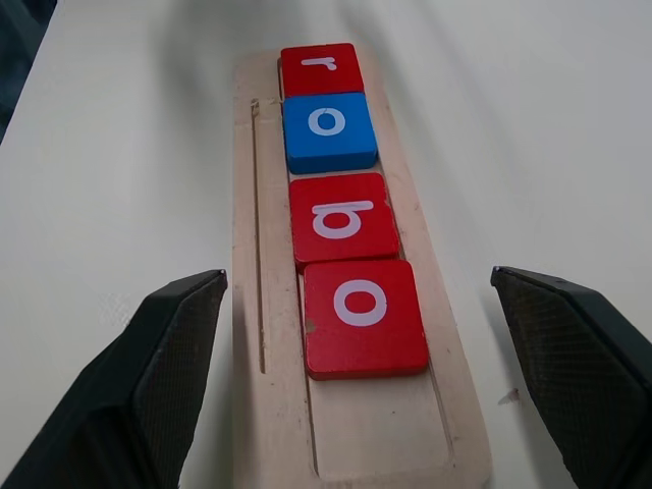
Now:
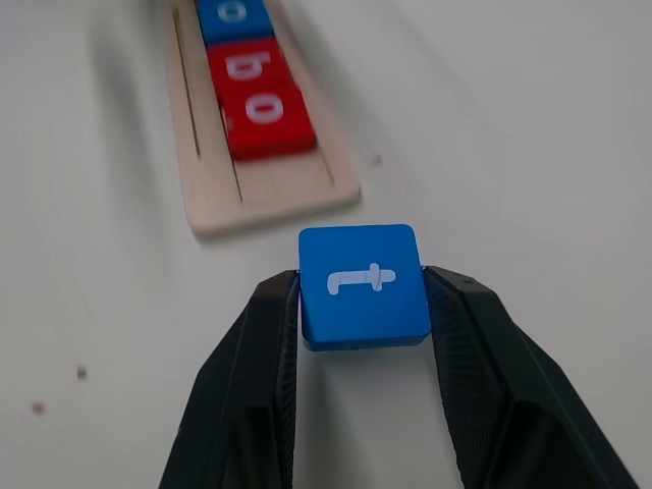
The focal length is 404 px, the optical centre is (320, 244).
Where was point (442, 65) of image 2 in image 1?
[587, 177]
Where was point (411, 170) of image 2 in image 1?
hidden
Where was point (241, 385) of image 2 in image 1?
on the gripper
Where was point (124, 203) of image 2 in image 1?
hidden
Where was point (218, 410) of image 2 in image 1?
on the gripper
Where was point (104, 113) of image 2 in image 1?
[154, 203]
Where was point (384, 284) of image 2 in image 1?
out of view
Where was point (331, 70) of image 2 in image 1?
[438, 172]
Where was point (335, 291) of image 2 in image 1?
out of view
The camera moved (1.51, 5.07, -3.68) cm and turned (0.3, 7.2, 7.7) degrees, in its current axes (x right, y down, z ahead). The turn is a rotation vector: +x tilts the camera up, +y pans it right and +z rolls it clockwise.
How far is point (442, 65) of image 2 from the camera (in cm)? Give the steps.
Match in image 1: (587, 177)
Lens distortion: small
With the camera's turn undone = (587, 177) rotated by (-0.3, -7.2, -7.7) degrees = (509, 154)
Parallax in y = 154 − 65 = 89 px
Pixels from centre = 154 − 244 = -90 px
Depth = (focal length × move down − pixels from centre × move ahead) / parallax = (404 × 5.07 − (-90) × (-3.68)) / 89 = (2048.28 − 331.2) / 89 = 1717.08 / 89 = 19.3 cm
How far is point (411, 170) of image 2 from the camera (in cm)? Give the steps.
Match in image 1: hidden, so can't triangulate
Estimated depth ≈ 15.6 cm
